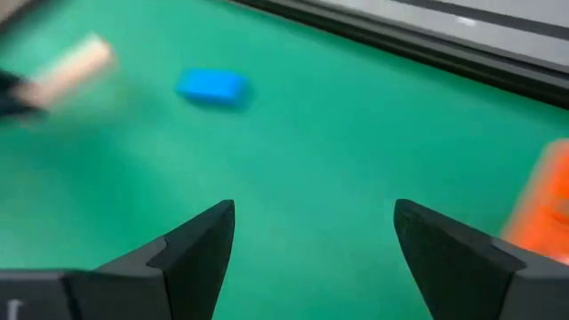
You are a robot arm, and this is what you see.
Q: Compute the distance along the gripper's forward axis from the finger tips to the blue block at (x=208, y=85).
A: 195 mm.
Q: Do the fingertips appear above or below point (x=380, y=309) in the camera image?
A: Above.
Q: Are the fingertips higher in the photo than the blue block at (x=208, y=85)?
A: No.
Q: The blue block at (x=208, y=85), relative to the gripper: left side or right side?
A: Left.
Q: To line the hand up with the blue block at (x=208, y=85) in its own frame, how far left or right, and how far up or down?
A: 87 mm left / 26 mm up.
